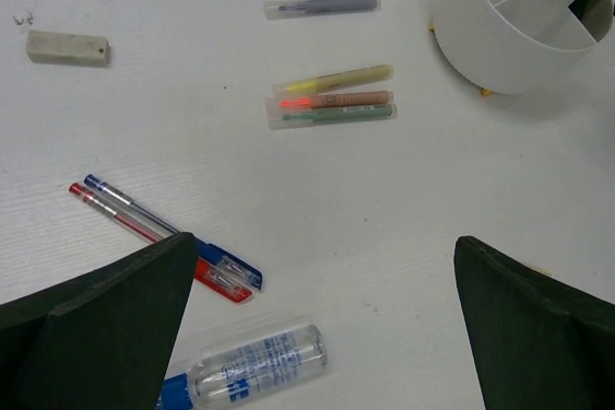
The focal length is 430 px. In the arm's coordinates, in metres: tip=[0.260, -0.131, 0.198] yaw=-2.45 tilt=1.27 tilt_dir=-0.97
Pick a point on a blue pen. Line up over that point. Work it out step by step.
Blue pen: pixel (210, 253)
Going straight down, the gripper lands at: (260, 303)
Offset right in the image ≈ -0.040 m
Offset up in the image ≈ 0.033 m
Image right, in the arm's axes = (cos(yaw), sin(yaw)) = (cos(-2.45), sin(-2.45)) = (-0.770, -0.638)
Image up, in the arm's axes = (-sin(yaw), cos(yaw)) = (0.638, -0.770)
Move = offset right · image right + offset up · image up = -0.040 · (-0.770, -0.638) + 0.033 · (0.638, -0.770) = (0.052, 0.000) m
New position = tip + move = (0.260, -0.131) + (0.052, 0.000) = (0.312, -0.131) m
Distance to move = √(0.052² + 0.000²) = 0.052 m
Already lined up (within 0.02 m)? 0.052 ≥ 0.02, so no
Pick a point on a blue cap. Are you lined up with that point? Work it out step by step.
Blue cap: pixel (176, 400)
Going straight down, the gripper lands at: (260, 303)
Offset right in the image ≈ -0.051 m
Offset up in the image ≈ -0.063 m
Image right, in the arm's axes = (cos(yaw), sin(yaw)) = (cos(-2.45), sin(-2.45)) = (-0.770, -0.638)
Image up, in the arm's axes = (-sin(yaw), cos(yaw)) = (0.638, -0.770)
Move = offset right · image right + offset up · image up = -0.051 · (-0.770, -0.638) + (-0.063) · (0.638, -0.770) = (-0.001, 0.081) m
New position = tip + move = (0.260, -0.131) + (-0.001, 0.081) = (0.259, -0.050) m
Distance to move = √((-0.001)² + 0.081²) = 0.081 m
Lined up (within 0.02 m)? 0.081 ≥ 0.02, so no
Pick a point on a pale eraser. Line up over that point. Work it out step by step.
Pale eraser: pixel (45, 47)
Going straight down, the gripper lands at: (260, 303)
Offset right in the image ≈ -0.178 m
Offset up in the image ≈ 0.180 m
Image right, in the arm's axes = (cos(yaw), sin(yaw)) = (cos(-2.45), sin(-2.45)) = (-0.770, -0.638)
Image up, in the arm's axes = (-sin(yaw), cos(yaw)) = (0.638, -0.770)
Move = offset right · image right + offset up · image up = -0.178 · (-0.770, -0.638) + 0.180 · (0.638, -0.770) = (0.252, -0.025) m
New position = tip + move = (0.260, -0.131) + (0.252, -0.025) = (0.512, -0.156) m
Distance to move = √(0.252² + (-0.025)²) = 0.253 m
Already lined up (within 0.02 m)? 0.253 ≥ 0.02, so no
